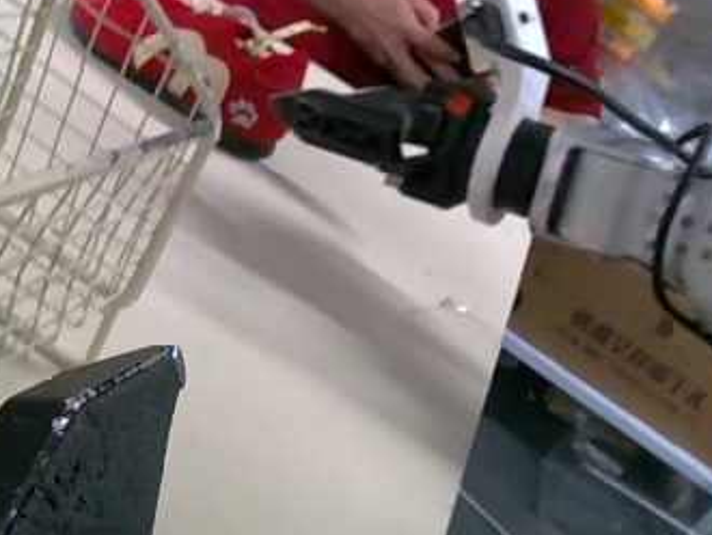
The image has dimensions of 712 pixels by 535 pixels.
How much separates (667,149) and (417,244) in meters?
0.176

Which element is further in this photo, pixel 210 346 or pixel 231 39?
pixel 231 39

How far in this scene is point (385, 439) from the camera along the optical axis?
34.8 cm

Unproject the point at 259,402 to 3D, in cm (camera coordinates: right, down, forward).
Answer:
(-3.6, 5.1, 32.4)

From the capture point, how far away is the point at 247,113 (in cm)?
47.3

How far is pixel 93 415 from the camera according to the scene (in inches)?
3.03

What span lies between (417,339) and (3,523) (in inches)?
14.53

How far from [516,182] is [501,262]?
0.173 meters

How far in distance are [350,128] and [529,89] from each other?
0.086 metres

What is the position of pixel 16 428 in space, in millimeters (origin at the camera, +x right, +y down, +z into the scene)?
(-29, 14, 73)

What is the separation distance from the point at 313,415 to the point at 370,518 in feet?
0.166

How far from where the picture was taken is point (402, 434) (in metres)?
0.356

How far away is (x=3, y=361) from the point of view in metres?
0.270

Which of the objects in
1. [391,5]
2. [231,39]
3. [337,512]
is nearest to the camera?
[337,512]

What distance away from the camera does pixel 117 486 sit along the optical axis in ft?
0.270

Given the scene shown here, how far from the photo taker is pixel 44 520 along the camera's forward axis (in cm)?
6.7

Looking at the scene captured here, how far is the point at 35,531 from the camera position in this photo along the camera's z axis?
0.066 meters

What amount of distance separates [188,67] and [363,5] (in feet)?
2.669

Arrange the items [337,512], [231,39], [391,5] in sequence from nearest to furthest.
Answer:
[337,512] → [231,39] → [391,5]

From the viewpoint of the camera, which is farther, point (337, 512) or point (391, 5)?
point (391, 5)

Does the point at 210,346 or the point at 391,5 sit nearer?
the point at 210,346

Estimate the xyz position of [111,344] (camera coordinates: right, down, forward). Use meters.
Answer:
(-0.085, 0.027, 0.302)

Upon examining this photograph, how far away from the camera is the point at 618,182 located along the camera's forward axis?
387 millimetres
